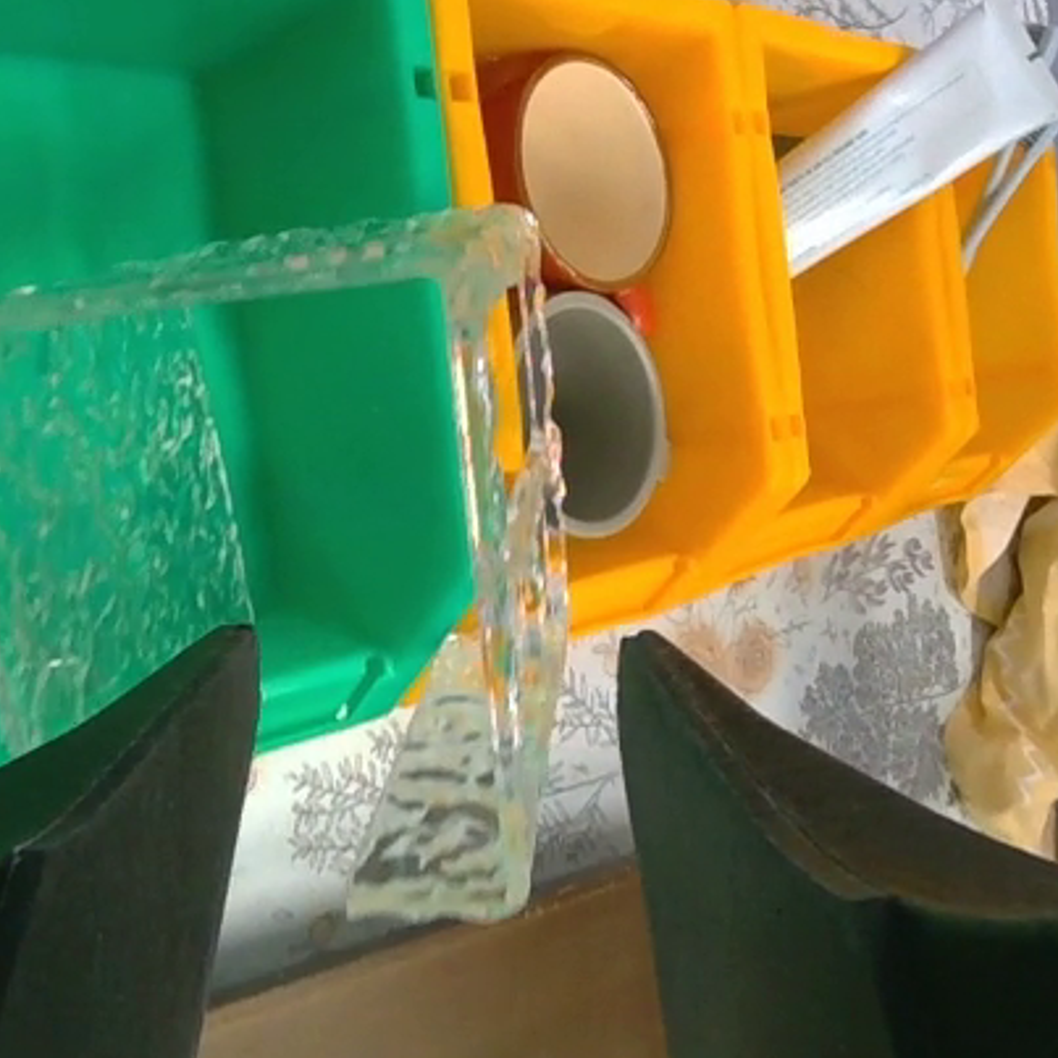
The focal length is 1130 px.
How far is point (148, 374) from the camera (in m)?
0.23
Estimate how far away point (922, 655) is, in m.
0.55
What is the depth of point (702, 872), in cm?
10.2
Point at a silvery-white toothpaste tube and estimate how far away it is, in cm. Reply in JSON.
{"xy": [964, 98], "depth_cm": 38.4}
